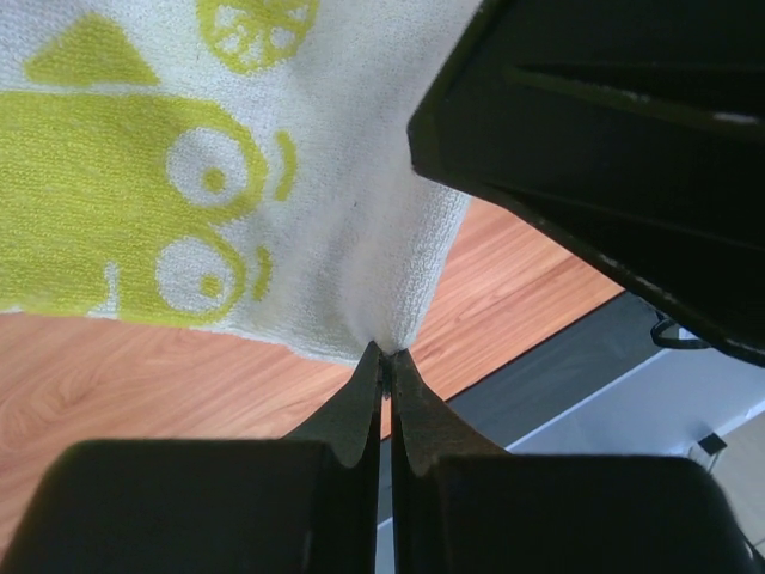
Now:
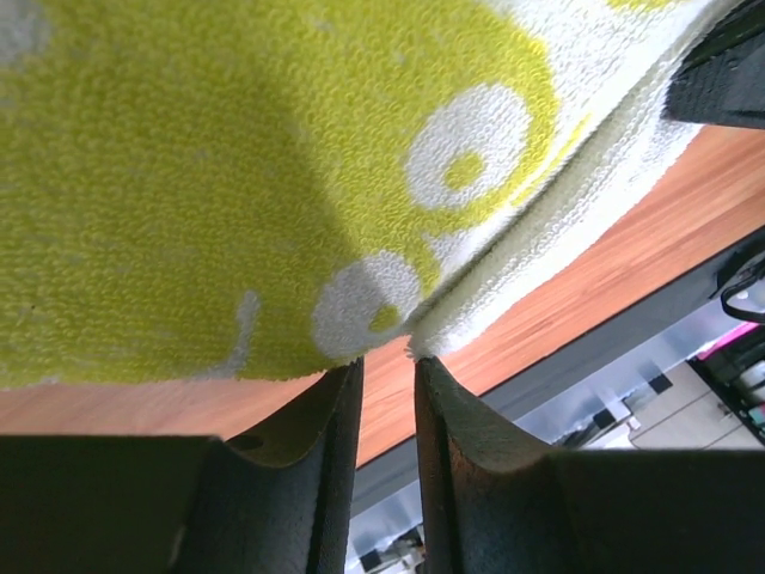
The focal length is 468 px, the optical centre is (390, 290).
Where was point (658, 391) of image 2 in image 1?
[710, 452]
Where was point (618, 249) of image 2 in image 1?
[460, 280]
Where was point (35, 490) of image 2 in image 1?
on the gripper
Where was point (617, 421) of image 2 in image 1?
hidden
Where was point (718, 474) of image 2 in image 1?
on the gripper
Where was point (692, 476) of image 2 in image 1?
on the gripper
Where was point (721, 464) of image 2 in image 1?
on the gripper
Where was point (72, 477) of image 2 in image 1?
on the gripper
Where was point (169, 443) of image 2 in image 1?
on the gripper
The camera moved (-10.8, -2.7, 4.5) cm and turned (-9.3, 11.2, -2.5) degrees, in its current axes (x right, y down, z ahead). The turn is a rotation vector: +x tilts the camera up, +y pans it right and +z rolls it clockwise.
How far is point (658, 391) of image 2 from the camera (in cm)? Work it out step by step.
In image 1: (710, 452)
Lens distortion: small
Corrected for the turn = (710, 452) rotated by (9.3, -11.2, 2.5) degrees = (576, 369)
Shift in x = 576 - 658 = -82 px
Pixels from centre = 576 - 390 = 186 px
Depth = (focal length * move right - pixels from centre * move ahead) / shift = (468 * (-10.8) - 186 * 4.5) / (-82) = (-5054.4 - 837) / (-82) = -5891.4 / (-82) = 71.8 cm
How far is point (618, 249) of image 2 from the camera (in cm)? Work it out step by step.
In image 1: (460, 280)
Lens distortion: small
Corrected for the turn = (460, 280) rotated by (9.3, -11.2, 2.5) degrees = (370, 204)
Shift in x = 370 - 618 = -248 px
Pixels from centre = 370 - 390 = -20 px
Depth = (focal length * move right - pixels from centre * move ahead) / shift = (468 * (-10.8) - (-20) * 4.5) / (-248) = (-5054.4 - (-90)) / (-248) = -4964.4 / (-248) = 20.0 cm
